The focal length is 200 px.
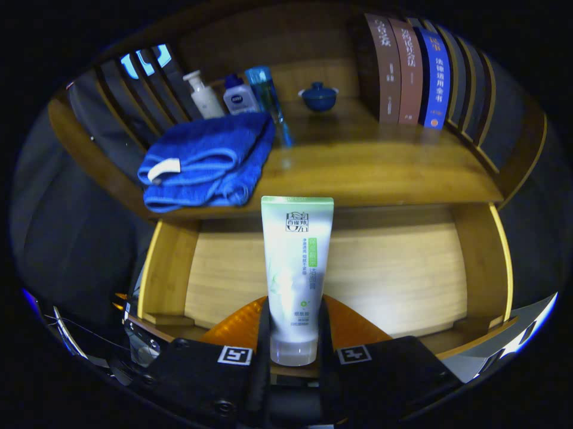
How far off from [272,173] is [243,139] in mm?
63

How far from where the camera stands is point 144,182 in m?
0.223

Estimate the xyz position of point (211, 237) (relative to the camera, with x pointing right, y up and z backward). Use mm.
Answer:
(-143, -49, -351)

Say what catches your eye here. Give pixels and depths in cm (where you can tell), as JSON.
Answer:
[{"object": "white pump bottle", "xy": [203, 95], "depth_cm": 27.4}, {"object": "folded blue towel", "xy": [208, 161], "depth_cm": 21.7}, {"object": "blue cap", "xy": [233, 81], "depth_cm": 26.9}, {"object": "countertop", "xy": [387, 167], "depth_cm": 21.4}, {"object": "drawer", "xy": [387, 268], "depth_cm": 25.1}, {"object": "tall clear blue bottle", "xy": [270, 101]}]

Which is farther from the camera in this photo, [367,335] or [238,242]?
[238,242]

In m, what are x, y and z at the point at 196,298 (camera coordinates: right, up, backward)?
(-0.164, -0.170, -0.292)

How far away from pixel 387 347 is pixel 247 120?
0.299 m

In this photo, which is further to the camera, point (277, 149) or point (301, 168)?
point (277, 149)

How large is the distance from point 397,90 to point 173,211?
1.289ft

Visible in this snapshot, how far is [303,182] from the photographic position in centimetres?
22.8

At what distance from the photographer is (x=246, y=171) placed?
22.8cm

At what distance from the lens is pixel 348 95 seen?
1.166 ft

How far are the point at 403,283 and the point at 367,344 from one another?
0.743 feet

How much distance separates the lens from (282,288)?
0.116 meters

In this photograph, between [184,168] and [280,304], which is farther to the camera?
[184,168]

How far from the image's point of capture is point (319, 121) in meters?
0.309

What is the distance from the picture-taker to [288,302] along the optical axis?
4.51 inches

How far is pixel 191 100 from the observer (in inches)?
13.25
